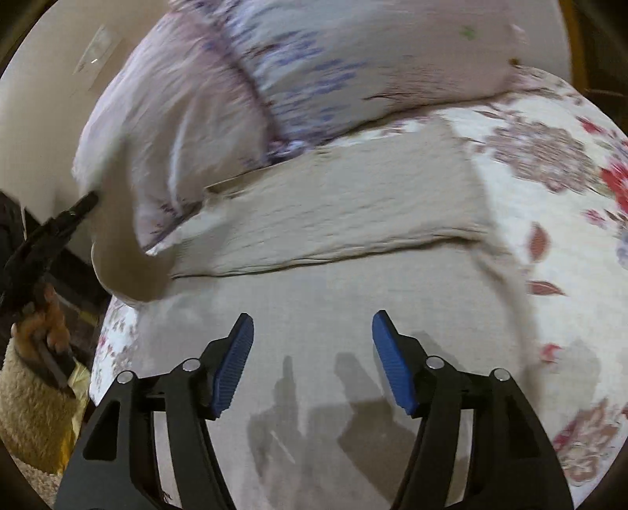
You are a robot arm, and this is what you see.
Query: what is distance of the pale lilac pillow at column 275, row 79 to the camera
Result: 262 mm.
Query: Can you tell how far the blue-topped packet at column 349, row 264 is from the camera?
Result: I can't tell, because I don't see any blue-topped packet.
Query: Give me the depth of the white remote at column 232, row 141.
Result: I can't answer that: there isn't a white remote in the photo.
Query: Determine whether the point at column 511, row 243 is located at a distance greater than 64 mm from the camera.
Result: Yes
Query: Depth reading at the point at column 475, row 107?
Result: Looks like 217 mm.
